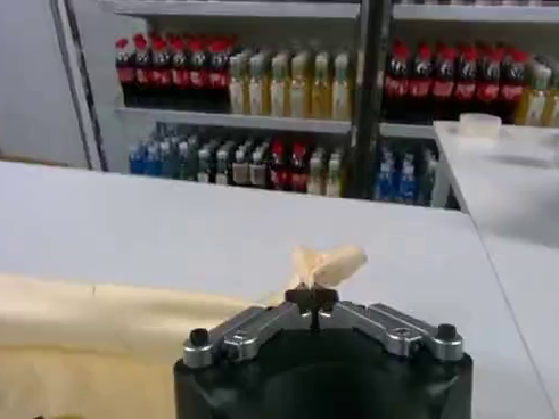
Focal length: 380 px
the point at <15, 153> to the point at <537, 48> straight line (centimeters) = 280
the point at <358, 43> vs the point at <15, 153> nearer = point at <358, 43>
Euclidean distance the point at <537, 252> to the point at <203, 116> (centimeters) = 115
